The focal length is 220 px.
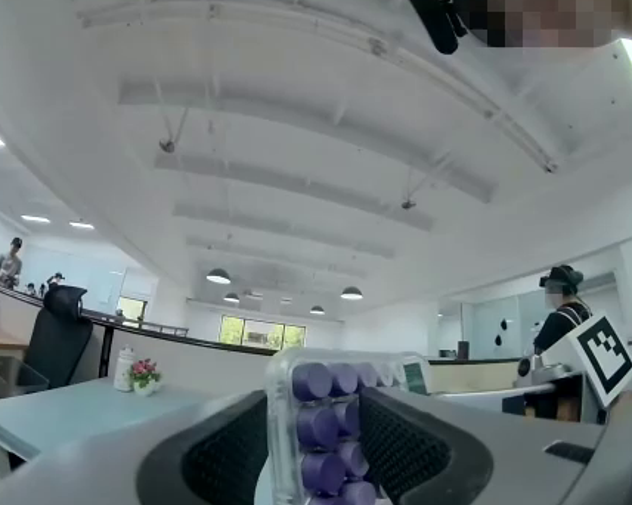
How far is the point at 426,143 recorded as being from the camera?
2911 millimetres

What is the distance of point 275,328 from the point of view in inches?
234.85

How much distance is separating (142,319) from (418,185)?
658.3cm

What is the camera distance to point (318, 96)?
2.47 metres

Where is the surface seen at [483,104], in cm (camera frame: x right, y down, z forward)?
(180.2, -166.6, 189.9)

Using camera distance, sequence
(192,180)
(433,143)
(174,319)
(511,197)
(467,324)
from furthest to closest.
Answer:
1. (174,319)
2. (467,324)
3. (192,180)
4. (511,197)
5. (433,143)

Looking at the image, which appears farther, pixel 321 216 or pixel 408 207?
pixel 321 216

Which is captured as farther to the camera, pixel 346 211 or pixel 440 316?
pixel 440 316

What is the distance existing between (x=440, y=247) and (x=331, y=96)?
3867mm

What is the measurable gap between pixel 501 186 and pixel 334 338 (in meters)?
5.47

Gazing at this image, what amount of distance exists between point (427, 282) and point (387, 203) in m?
2.05

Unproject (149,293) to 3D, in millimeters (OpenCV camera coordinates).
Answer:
(-4173, 924, 4717)

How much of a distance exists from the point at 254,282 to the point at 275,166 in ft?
12.37

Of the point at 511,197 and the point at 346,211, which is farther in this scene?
the point at 346,211

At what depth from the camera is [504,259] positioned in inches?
125.43

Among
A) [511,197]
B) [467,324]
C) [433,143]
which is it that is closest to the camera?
[433,143]

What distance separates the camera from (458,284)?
398.2cm

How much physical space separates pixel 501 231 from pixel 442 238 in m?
1.43

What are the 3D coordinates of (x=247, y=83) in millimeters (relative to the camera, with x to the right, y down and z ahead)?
(-789, -2033, 2293)

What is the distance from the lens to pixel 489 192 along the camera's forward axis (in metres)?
3.45

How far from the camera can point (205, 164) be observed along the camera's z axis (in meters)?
3.70

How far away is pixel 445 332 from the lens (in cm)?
507.2

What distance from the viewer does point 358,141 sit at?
282.1 centimetres
